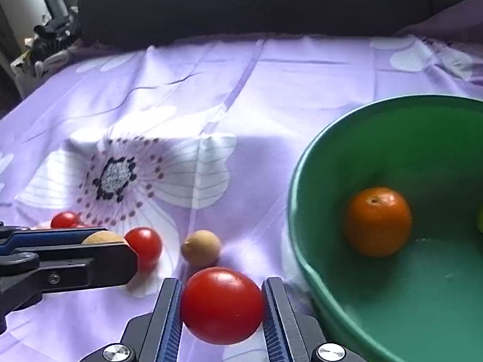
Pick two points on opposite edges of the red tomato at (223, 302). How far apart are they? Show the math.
Actual span ≈ 2.6 cm
Edges: (216, 345), (229, 268)
Apparent span = √((229 − 216)² + (345 − 268)²) = 78 px
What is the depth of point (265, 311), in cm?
10.7
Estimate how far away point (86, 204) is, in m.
0.324
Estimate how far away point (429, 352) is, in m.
0.158
